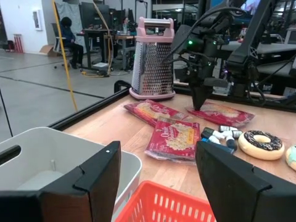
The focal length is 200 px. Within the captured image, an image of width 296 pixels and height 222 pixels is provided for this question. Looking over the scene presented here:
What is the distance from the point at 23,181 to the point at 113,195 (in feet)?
0.908

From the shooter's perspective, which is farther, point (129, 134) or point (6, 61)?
point (6, 61)

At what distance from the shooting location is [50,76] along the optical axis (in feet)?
13.652

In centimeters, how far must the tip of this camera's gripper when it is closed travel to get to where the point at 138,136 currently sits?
35.4

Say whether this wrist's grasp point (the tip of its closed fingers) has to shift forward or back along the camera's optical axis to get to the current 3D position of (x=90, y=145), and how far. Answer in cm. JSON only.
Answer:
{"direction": "forward", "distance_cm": 16.5}

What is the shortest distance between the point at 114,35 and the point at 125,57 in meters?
0.549

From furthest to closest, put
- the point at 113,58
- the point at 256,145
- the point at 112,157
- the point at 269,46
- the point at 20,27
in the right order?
the point at 20,27
the point at 113,58
the point at 269,46
the point at 256,145
the point at 112,157

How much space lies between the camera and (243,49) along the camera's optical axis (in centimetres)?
63.5

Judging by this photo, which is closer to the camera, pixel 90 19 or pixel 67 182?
pixel 67 182

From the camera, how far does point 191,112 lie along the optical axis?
596 mm

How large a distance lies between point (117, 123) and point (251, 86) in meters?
0.473

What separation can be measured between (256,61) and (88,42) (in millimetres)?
4286

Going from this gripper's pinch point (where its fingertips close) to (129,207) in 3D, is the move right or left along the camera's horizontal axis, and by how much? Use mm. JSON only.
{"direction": "left", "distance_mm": 25}

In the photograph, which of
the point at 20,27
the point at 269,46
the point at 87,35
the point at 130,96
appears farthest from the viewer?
the point at 20,27

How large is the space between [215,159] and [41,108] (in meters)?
2.929

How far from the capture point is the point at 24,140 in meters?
0.291

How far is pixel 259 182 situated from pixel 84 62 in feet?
17.150

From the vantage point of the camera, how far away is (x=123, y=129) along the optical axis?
489mm

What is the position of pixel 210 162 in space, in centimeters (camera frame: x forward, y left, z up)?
(8.9, -2.7, -2.3)

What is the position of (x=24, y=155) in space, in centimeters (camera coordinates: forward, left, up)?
(28.7, 18.4, -6.6)

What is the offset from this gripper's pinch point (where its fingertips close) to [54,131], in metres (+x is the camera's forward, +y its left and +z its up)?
(0.186, 0.148, -0.011)

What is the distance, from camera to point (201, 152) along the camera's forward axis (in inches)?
3.93

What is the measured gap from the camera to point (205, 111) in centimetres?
59.9

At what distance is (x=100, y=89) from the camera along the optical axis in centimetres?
353.0

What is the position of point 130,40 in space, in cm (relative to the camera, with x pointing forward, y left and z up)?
(489.5, 43.9, 173.1)

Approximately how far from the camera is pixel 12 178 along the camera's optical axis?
0.894 ft
